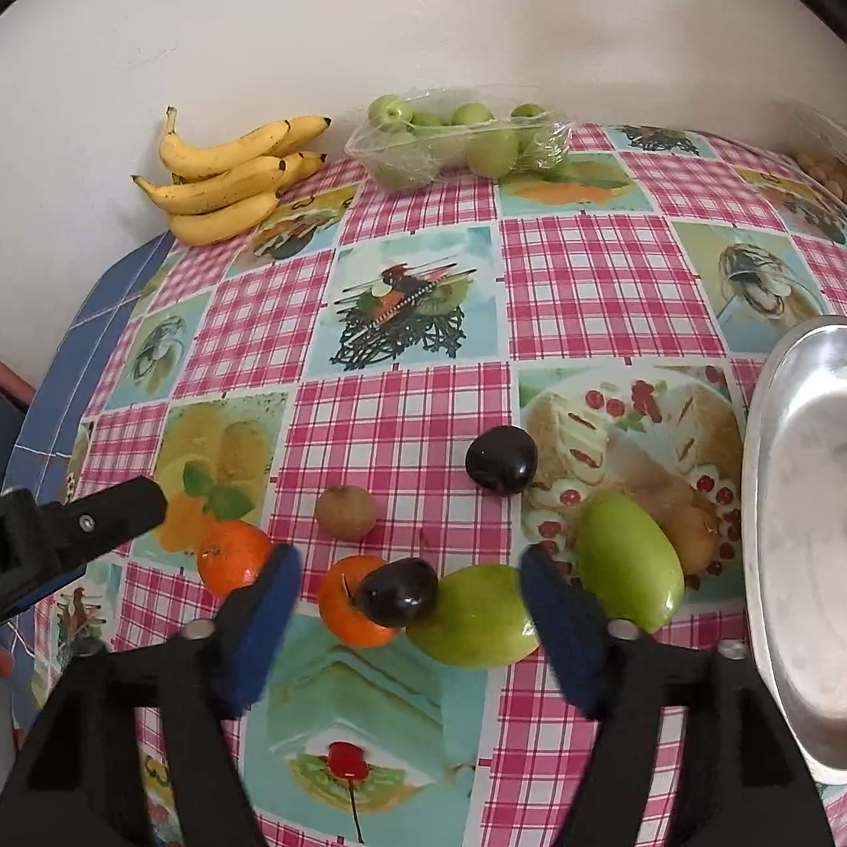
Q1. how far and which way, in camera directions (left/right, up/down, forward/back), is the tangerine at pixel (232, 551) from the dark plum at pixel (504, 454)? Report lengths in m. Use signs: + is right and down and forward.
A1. -0.118, 0.044, 0.009

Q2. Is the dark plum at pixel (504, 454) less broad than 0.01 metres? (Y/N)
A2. N

